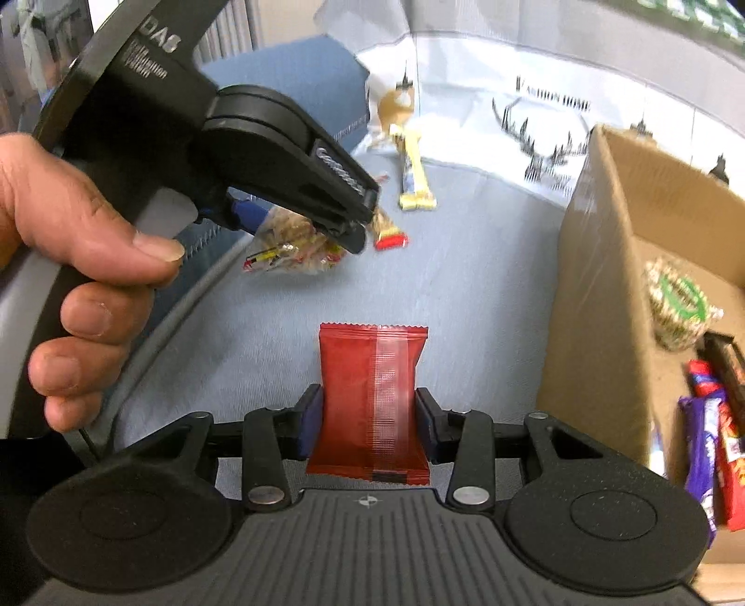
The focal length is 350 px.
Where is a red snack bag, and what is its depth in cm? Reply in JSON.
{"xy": [368, 438], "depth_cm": 12.4}
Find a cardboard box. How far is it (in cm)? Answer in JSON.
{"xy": [640, 205], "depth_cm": 26.3}
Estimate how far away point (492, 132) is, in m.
0.466
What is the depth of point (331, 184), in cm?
13.0
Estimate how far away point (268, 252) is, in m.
0.211
